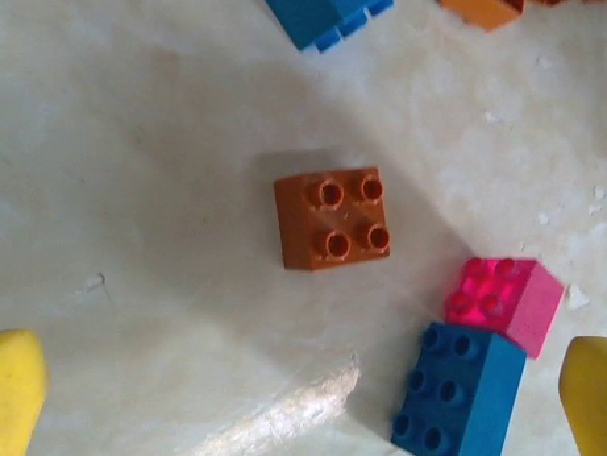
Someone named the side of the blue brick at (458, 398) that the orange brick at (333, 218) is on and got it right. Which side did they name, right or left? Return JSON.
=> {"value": "left"}
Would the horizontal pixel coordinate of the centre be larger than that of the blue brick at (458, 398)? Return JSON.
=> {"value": "no"}
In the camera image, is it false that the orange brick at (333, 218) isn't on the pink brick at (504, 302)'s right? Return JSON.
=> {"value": "no"}
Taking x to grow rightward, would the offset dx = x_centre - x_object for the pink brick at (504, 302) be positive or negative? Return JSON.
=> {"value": "negative"}
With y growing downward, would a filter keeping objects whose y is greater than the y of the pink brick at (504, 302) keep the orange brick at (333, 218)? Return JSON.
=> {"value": "no"}
